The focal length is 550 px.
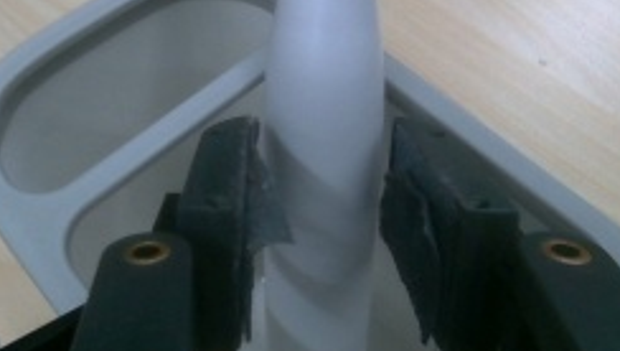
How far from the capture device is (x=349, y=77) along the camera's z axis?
8.6 centimetres

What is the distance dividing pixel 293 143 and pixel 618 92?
221 mm

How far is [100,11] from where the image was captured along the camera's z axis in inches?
4.49

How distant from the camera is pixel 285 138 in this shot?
90 millimetres

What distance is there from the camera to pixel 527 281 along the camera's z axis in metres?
0.068

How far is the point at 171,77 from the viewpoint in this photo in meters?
0.135

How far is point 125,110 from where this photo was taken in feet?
0.434

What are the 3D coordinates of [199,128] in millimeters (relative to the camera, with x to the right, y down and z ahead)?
(-19, -8, 94)

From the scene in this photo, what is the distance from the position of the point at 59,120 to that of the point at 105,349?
79 millimetres

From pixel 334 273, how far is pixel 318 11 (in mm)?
43

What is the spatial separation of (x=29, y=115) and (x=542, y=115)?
8.30 inches

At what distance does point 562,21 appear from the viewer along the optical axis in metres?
0.272

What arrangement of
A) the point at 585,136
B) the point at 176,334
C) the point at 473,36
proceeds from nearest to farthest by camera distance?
the point at 176,334, the point at 585,136, the point at 473,36

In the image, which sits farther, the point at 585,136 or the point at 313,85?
the point at 585,136

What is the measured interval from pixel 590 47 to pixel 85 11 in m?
0.239

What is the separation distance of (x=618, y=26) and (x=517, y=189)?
0.232 meters

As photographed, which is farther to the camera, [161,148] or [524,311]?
[161,148]

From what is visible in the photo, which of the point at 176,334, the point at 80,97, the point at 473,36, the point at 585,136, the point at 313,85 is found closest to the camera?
the point at 176,334

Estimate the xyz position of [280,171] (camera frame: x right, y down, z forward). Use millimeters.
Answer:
(-5, -1, 91)

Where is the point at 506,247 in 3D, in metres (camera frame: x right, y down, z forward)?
(0.025, 0.009, 0.075)

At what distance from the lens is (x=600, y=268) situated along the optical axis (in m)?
0.069

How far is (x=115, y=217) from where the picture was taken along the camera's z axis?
0.099 meters
